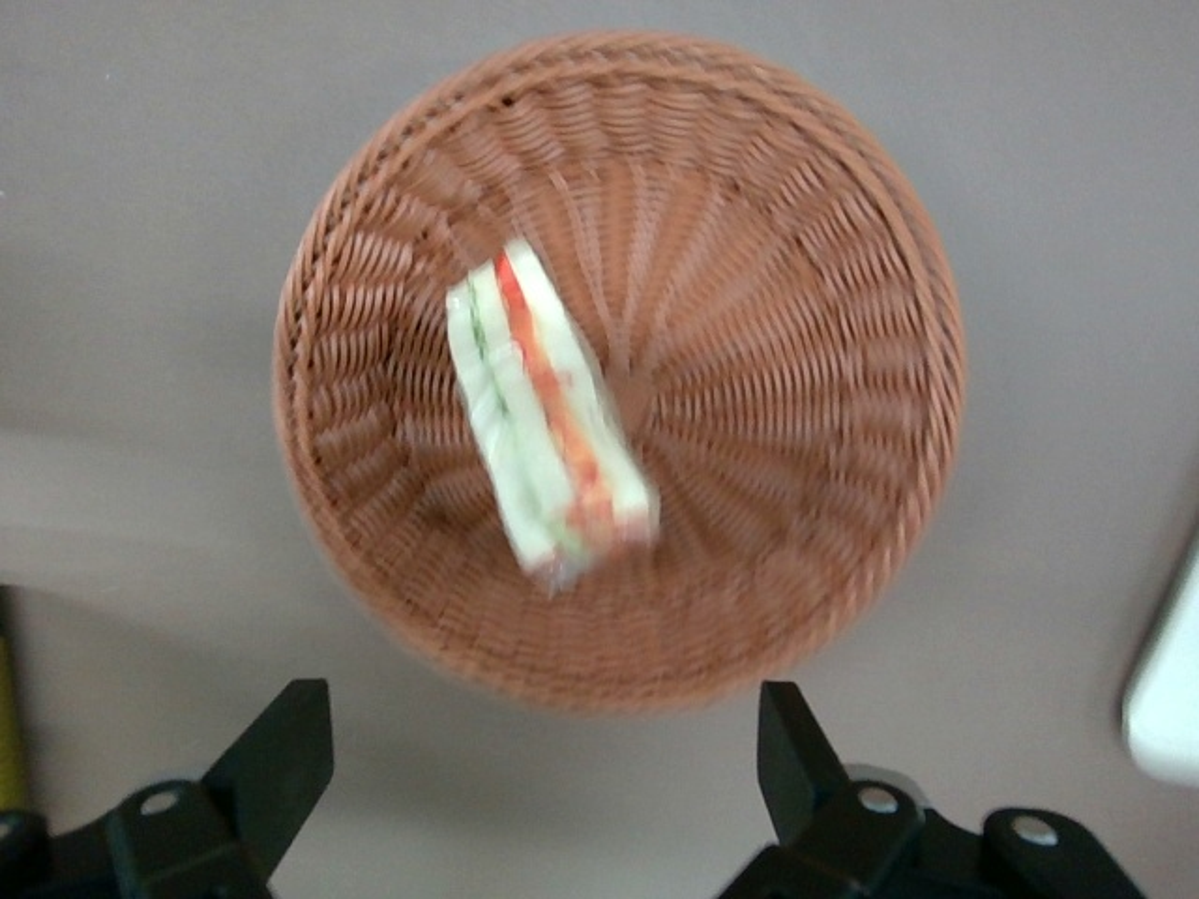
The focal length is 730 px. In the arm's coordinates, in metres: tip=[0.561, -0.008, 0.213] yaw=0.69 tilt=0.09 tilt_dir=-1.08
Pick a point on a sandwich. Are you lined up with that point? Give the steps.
Sandwich: at (547, 424)
Spot straight below the gripper: (572, 546)
Error right in the picture ≈ -0.009 m
Error up in the picture ≈ 0.037 m
Picture right, in the arm's axes = (cos(yaw), sin(yaw)) = (cos(0.69), sin(0.69)) = (0.771, 0.637)
Picture up, in the arm's axes = (-sin(yaw), cos(yaw)) = (-0.637, 0.771)
Move = error right × picture right + error up × picture up = -0.009 × (0.771, 0.637) + 0.037 × (-0.637, 0.771) = (-0.031, 0.023) m
Target = tip + move = (0.561, -0.008) + (-0.031, 0.023) = (0.530, 0.015) m
Distance to move = √((-0.031)² + 0.023²) = 0.039 m
Lined up (within 0.02 m)? 0.039 ≥ 0.02, so no
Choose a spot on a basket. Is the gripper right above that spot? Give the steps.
Basket: at (804, 356)
Spot straight below the gripper: (572, 546)
Error right in the picture ≈ 0.104 m
Error up in the picture ≈ 0.052 m
Picture right, in the arm's axes = (cos(yaw), sin(yaw)) = (cos(0.69), sin(0.69)) = (0.771, 0.637)
Picture up, in the arm's axes = (-sin(yaw), cos(yaw)) = (-0.637, 0.771)
Move = error right × picture right + error up × picture up = 0.104 × (0.771, 0.637) + 0.052 × (-0.637, 0.771) = (0.047, 0.106) m
Target = tip + move = (0.561, -0.008) + (0.047, 0.106) = (0.608, 0.098) m
Distance to move = √(0.047² + 0.106²) = 0.116 m
Lined up (within 0.02 m)? 0.116 ≥ 0.02, so no
